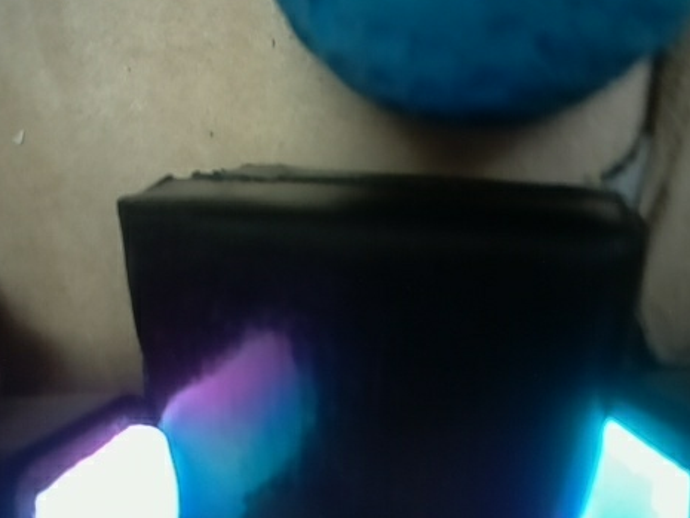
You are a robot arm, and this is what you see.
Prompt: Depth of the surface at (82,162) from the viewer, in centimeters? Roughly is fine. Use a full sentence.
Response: The camera sees the surface at (82,162) at a depth of 6 centimeters.

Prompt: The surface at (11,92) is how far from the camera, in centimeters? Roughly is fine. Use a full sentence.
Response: Measured from the camera, the surface at (11,92) is 6 centimeters away.

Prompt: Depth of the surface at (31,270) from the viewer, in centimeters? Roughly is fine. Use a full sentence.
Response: The surface at (31,270) is at a depth of 6 centimeters.

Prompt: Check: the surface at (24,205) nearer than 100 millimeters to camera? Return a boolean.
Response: true

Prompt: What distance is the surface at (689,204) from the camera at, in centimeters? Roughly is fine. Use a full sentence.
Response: From where the picture was taken, the surface at (689,204) is about 6 centimeters away.

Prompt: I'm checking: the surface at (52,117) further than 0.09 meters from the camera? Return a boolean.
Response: false

